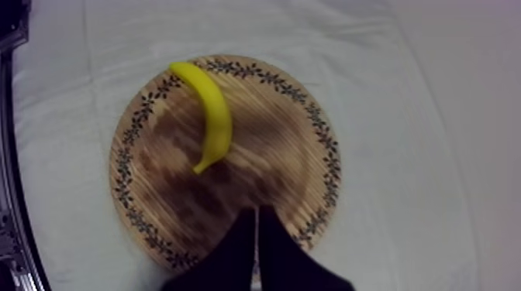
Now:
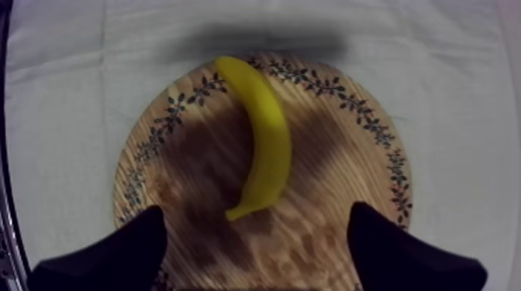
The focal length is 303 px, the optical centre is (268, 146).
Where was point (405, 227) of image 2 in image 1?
[337, 160]
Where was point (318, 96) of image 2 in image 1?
[243, 78]
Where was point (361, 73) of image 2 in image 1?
[273, 59]
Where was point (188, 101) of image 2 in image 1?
[155, 97]
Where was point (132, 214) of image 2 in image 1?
[125, 184]
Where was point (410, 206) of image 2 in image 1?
[335, 143]
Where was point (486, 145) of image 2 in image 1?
[393, 91]
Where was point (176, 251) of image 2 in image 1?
[161, 209]
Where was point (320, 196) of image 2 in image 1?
[261, 147]
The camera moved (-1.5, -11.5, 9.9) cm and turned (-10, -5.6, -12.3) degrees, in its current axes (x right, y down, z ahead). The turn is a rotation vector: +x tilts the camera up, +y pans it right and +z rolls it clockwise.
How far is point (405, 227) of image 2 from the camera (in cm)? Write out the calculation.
In image 1: (337, 160)
Lens distortion: too large to triangulate
Estimated depth ≈ 29.7 cm
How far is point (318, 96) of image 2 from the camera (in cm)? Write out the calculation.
In image 1: (243, 78)
Lens distortion: small
Corrected for the turn = (243, 78) rotated by (10, 5.6, 12.3) degrees = (294, 19)
Shift in y = 19 - 96 = -77 px
Pixels from centre = 19 - 146 = -127 px
Depth = (focal length · move down - pixels from centre · move ahead) / shift = (303 · (-11.5) - (-127) · 9.9) / (-77) = (-3484.5 - (-1257.3)) / (-77) = -2227.2 / (-77) = 28.9 cm
